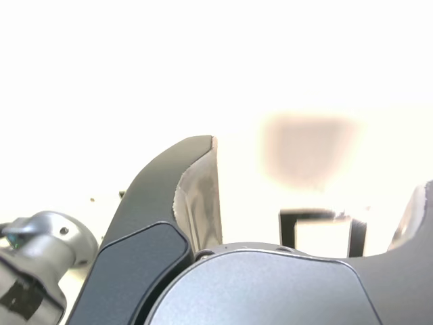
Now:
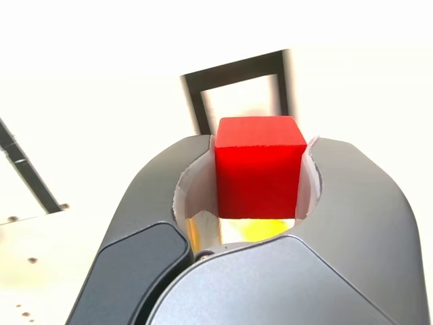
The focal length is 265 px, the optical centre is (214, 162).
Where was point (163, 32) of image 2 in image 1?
[274, 184]
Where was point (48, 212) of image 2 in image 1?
hidden
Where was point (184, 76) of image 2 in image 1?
[282, 212]
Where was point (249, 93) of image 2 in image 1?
[332, 230]
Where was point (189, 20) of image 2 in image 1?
[296, 180]
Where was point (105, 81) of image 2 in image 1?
[222, 206]
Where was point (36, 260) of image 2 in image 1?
hidden
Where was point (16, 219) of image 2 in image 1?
hidden
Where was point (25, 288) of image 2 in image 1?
hidden
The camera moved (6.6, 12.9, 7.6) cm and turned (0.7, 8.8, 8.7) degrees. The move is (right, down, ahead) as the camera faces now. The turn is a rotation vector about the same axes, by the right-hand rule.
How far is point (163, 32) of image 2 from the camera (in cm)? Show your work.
Same point in image 1: (274, 184)
Lens distortion: small
Without the rotation = (274, 184) rotated by (-0.7, -8.8, -8.7) degrees = (235, 181)
Parallax in y = 181 − 32 = 149 px
Pixels from centre = 181 − 162 = 19 px
Depth = (focal length × move down − pixels from centre × move ahead) ÷ parallax = (265 × 12.9 − 19 × 7.6) ÷ 149 = (3418.5 − 144.4) ÷ 149 = 3274.1 ÷ 149 = 22.0 cm
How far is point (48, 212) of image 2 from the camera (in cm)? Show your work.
Same point in image 1: hidden, so can't triangulate
Depth ≈ 29.7 cm
